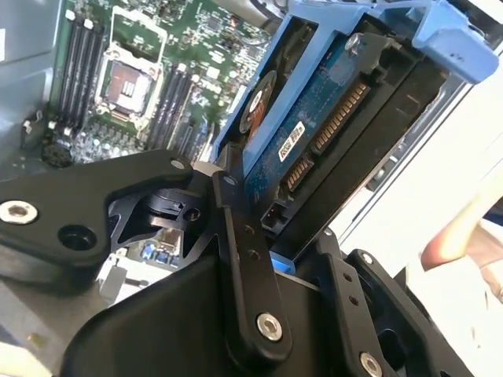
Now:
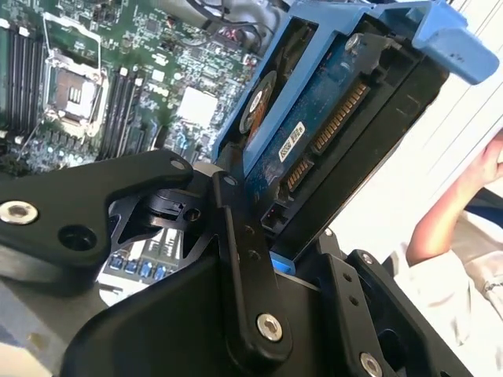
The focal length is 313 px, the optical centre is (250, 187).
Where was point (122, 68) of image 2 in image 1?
[181, 64]
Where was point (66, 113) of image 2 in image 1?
[116, 106]
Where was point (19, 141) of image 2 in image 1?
[68, 133]
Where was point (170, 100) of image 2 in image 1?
[221, 98]
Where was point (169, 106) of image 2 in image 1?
[220, 103]
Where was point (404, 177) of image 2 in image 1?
[436, 181]
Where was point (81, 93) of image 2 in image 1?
[134, 87]
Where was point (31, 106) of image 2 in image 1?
[83, 98]
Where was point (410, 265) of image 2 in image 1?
[425, 269]
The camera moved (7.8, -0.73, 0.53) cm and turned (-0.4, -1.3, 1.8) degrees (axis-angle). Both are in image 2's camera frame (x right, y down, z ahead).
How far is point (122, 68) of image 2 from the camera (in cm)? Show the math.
In image 1: (181, 64)
Lens distortion: small
Corrected for the turn = (181, 64) rotated by (0.4, 1.3, -1.8) degrees = (184, 64)
Shift in x = 184 - 122 = 62 px
Pixels from centre = 184 - 250 = -66 px
Depth = (focal length * move right - pixels from centre * move ahead) / shift = (313 * 7.8 - (-66) * 0.53) / 62 = (2441.4 - (-34.98)) / 62 = 2476.38 / 62 = 39.9 cm
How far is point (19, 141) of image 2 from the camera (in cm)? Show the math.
In image 1: (68, 133)
Lens distortion: small
Corrected for the turn = (68, 133) rotated by (0.4, 1.3, -1.8) degrees = (76, 137)
Shift in x = 76 - 19 = 57 px
Pixels from centre = 76 - 250 = -174 px
Depth = (focal length * move right - pixels from centre * move ahead) / shift = (313 * 7.8 - (-174) * 0.53) / 57 = (2441.4 - (-92.22)) / 57 = 2533.62 / 57 = 44.4 cm
